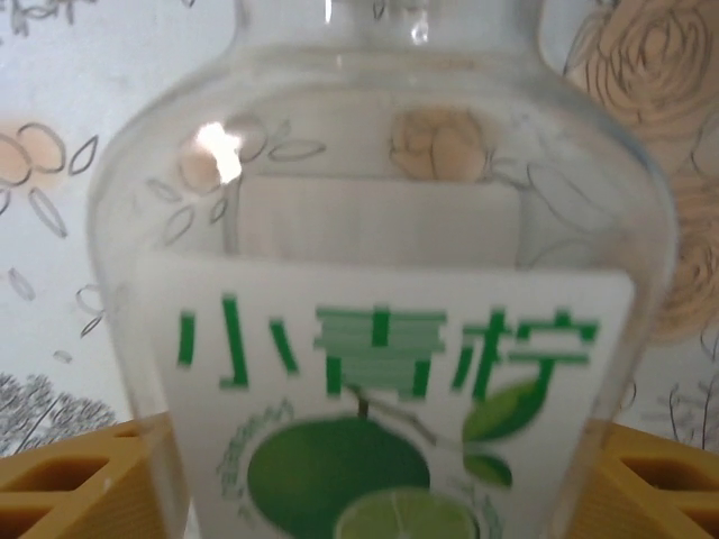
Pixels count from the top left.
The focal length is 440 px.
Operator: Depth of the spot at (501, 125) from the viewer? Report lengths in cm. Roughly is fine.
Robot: 8
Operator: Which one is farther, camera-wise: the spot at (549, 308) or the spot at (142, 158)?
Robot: spot at (142, 158)
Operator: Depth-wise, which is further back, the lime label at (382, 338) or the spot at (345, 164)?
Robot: spot at (345, 164)
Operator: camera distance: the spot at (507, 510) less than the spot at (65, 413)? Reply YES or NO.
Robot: YES
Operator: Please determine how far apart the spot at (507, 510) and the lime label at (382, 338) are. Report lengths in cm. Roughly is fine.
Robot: 3
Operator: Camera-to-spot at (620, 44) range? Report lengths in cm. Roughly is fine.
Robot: 7
